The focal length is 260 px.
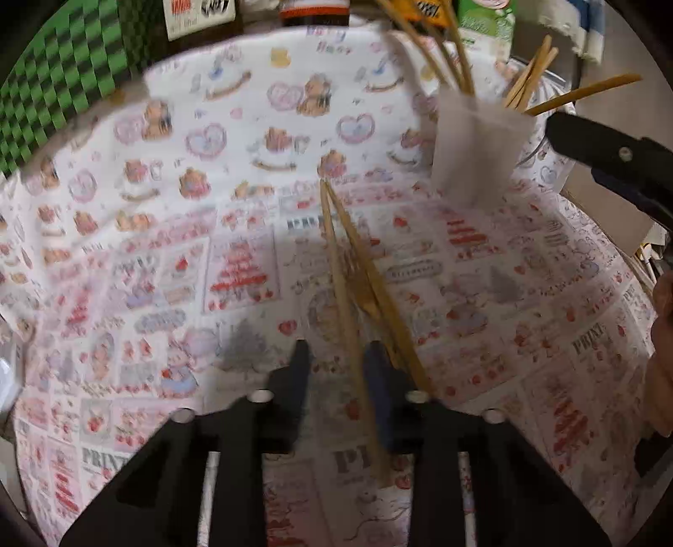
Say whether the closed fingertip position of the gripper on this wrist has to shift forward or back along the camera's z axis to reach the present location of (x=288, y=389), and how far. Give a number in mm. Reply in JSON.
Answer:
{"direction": "back", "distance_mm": 49}

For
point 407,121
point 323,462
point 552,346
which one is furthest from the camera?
point 407,121

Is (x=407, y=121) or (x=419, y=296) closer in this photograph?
(x=419, y=296)

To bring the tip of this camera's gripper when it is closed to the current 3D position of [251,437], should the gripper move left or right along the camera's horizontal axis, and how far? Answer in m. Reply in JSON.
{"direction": "left", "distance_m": 0.022}

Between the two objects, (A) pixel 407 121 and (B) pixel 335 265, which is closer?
(B) pixel 335 265

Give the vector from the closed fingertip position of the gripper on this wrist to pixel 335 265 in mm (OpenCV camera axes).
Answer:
(1, -45, 37)

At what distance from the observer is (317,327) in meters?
0.144

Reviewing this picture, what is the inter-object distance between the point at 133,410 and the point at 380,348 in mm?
151

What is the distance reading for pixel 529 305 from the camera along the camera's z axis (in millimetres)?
146

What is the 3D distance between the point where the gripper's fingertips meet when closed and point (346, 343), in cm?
1.0

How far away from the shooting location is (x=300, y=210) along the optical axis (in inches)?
8.27

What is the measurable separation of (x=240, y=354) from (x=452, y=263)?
0.152m

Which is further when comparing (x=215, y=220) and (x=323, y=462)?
(x=215, y=220)

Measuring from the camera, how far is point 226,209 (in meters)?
0.217

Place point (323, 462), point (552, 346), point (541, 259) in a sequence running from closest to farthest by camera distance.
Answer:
point (323, 462) < point (552, 346) < point (541, 259)

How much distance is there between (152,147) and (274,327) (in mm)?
182

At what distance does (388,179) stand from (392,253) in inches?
4.05

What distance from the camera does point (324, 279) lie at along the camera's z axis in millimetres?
165

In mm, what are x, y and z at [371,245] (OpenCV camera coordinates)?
(26, -26, 183)

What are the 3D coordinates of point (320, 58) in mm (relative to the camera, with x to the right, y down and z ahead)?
(-11, -173, 145)

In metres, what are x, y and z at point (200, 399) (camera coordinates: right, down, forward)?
(-0.074, 0.065, 0.116)

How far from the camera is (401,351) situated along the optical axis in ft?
0.419

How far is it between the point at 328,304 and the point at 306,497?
109mm

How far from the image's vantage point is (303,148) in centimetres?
21.0

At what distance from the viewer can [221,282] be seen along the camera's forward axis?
0.166 m

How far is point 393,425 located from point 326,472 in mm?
56

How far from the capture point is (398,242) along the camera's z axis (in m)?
0.185
